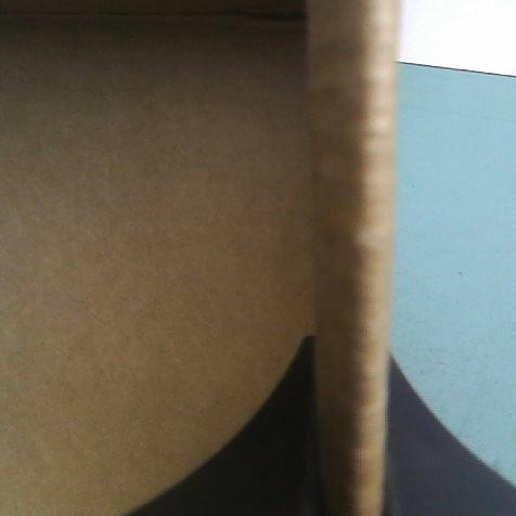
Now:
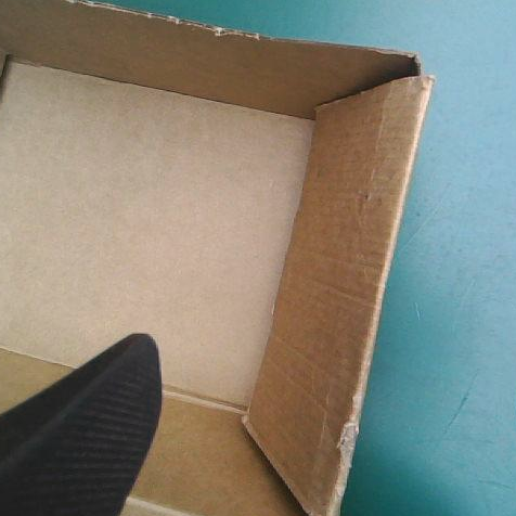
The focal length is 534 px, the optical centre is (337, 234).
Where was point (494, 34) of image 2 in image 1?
[394, 239]
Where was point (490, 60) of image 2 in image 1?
[393, 256]
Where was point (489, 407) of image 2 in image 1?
out of view
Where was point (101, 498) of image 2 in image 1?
on the gripper
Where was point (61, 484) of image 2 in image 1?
on the gripper
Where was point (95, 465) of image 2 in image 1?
on the gripper
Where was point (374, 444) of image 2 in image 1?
out of view
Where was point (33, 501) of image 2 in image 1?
on the gripper
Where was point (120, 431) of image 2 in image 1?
on the gripper
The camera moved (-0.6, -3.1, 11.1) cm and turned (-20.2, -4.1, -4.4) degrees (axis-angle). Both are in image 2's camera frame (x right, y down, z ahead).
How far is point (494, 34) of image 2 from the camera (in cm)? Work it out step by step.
In image 1: (394, 239)
Lens distortion: small
Corrected for the turn = (394, 239) rotated by (20.2, 4.1, 4.4) degrees = (445, 49)
Disparity in x = 445 - 494 = -49 px
Pixels from centre = 445 - 337 = 108 px
Depth = (focal length · move right - pixels from centre · move ahead) / disparity = (534 · (-0.6) - 108 · 11.1) / (-49) = (-320.4 - 1198.8) / (-49) = -1519.2 / (-49) = 31.0 cm
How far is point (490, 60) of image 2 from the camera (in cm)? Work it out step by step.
In image 1: (393, 256)
Lens distortion: small
Corrected for the turn = (393, 256) rotated by (20.2, 4.1, 4.4) degrees = (442, 68)
Disparity in x = 442 - 490 = -48 px
Pixels from centre = 442 - 337 = 105 px
Depth = (focal length · move right - pixels from centre · move ahead) / disparity = (534 · (-0.6) - 105 · 11.1) / (-48) = (-320.4 - 1165.5) / (-48) = -1485.9 / (-48) = 31.0 cm
